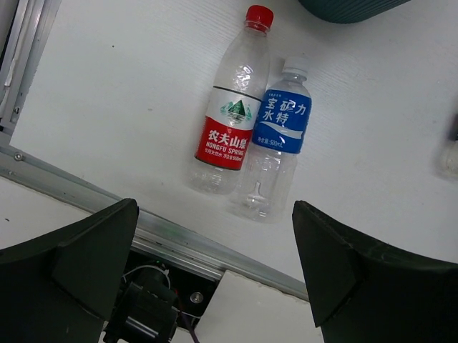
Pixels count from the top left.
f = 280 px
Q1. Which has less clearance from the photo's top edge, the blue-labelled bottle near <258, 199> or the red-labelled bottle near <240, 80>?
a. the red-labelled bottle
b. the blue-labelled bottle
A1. a

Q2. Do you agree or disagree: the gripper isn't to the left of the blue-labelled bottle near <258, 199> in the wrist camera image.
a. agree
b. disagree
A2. b

